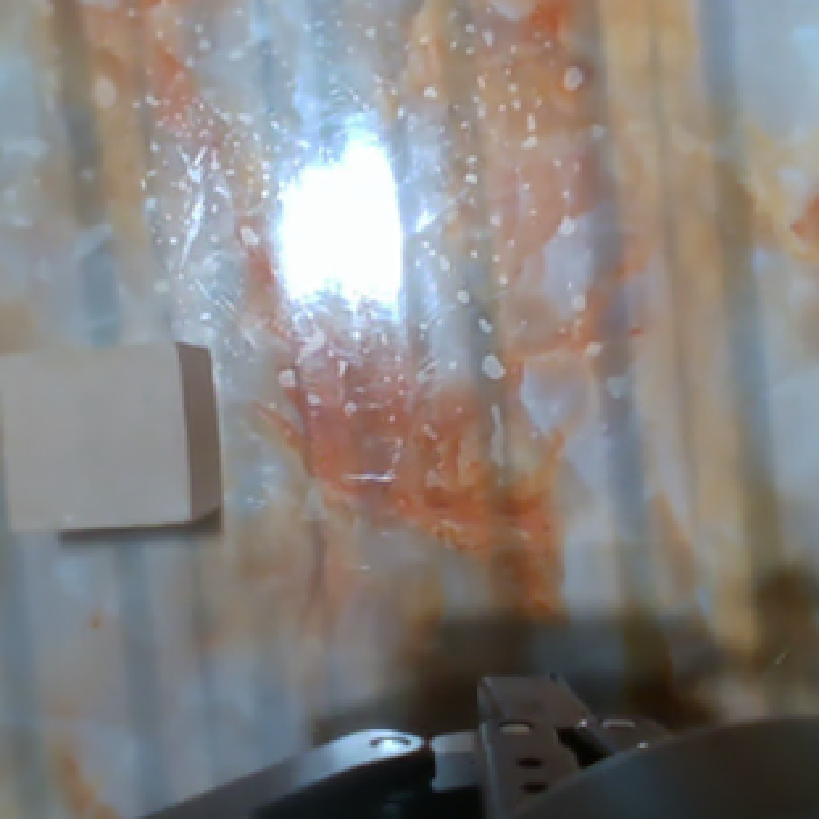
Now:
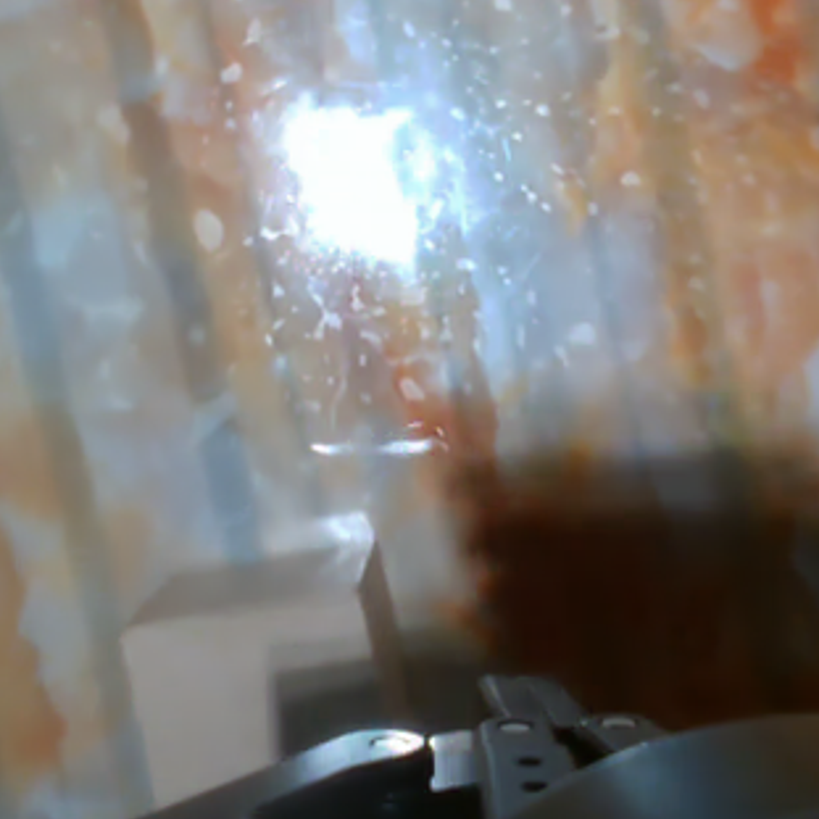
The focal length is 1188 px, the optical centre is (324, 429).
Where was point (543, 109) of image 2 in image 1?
[372, 31]
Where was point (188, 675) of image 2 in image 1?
[43, 397]
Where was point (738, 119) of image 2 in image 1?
[515, 56]
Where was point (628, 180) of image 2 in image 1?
[429, 92]
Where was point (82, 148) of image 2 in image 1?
[16, 18]
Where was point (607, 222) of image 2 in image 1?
[411, 122]
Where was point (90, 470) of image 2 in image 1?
out of view
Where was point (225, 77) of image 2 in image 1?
out of view
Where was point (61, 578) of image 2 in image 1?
out of view
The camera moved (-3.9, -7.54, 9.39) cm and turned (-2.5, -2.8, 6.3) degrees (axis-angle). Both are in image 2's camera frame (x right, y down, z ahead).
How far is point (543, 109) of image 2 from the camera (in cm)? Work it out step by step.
Match in image 1: (372, 31)
Lens distortion: small
Corrected for the turn = (372, 31) rotated by (2.5, 2.8, -6.3) degrees = (384, -35)
Shift in x = 384 − 543 = -159 px
Pixels from centre = 384 − 324 = 60 px
Depth = (focal length × move right − pixels from centre × move ahead) / shift = (1188 × (-3.9) − 60 × 9.39) / (-159) = (-4633.2 − 563.4) / (-159) = -5196.6 / (-159) = 32.7 cm
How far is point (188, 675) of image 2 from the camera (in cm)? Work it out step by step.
Match in image 1: (43, 397)
Lens distortion: small
Corrected for the turn = (43, 397) rotated by (2.5, 2.8, -6.3) degrees = (99, 373)
Shift in y = 373 − 675 = -302 px
Pixels from centre = 373 − 429 = -56 px
Depth = (focal length × move down − pixels from centre × move ahead) / shift = (1188 × (-7.54) − (-56) × 9.39) / (-302) = (-8957.52 − (-525.84)) / (-302) = -8431.68 / (-302) = 27.9 cm
